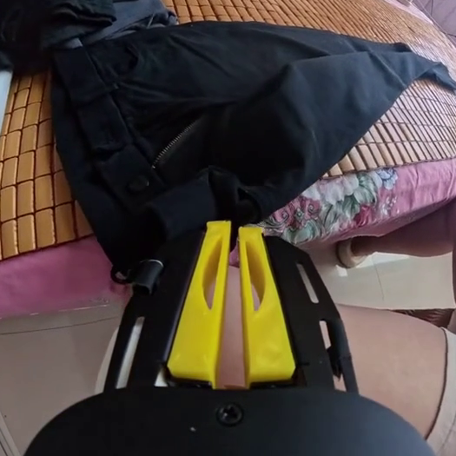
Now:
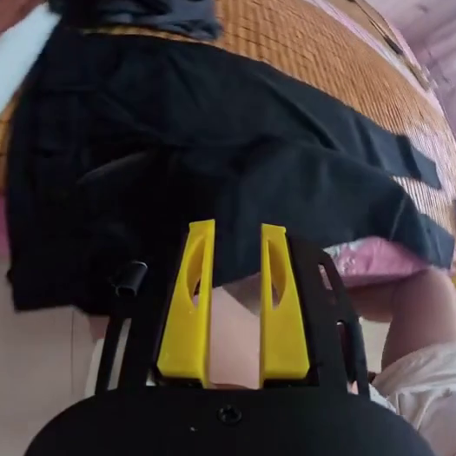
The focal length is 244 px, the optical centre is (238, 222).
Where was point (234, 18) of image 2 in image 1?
[185, 0]
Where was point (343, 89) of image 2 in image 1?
[321, 27]
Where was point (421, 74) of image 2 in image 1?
out of view
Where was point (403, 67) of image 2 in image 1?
out of view
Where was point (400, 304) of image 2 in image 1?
out of view
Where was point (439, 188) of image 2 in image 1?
out of view
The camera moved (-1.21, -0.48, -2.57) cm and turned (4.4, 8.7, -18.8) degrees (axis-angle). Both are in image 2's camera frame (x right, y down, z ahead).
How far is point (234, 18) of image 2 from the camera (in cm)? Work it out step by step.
Match in image 1: (185, 0)
Lens distortion: too large to triangulate
Depth by eye: about 42.9 cm
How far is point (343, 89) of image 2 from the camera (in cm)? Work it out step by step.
Match in image 1: (321, 27)
Lens distortion: too large to triangulate
Depth by eye: about 55.4 cm
